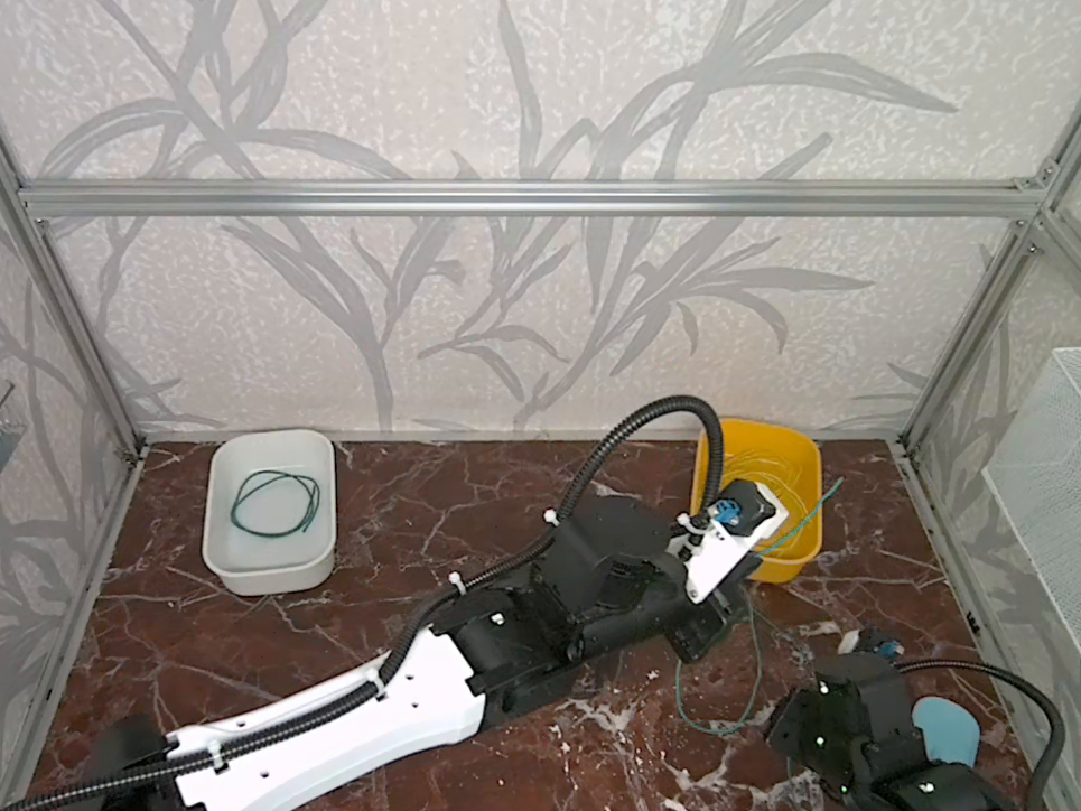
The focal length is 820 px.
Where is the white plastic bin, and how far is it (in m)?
(270, 504), 1.151 m
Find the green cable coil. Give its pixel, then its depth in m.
(257, 479), 1.174 m
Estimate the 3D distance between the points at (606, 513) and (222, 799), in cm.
28.1
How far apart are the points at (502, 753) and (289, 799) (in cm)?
48.7
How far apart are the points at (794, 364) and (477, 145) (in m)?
0.563
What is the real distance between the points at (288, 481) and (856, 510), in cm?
80.2
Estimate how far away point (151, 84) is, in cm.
88.6
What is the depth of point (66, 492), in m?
1.119
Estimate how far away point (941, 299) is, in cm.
110.3
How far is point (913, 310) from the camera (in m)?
1.120
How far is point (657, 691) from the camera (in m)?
0.978
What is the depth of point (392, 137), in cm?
93.1
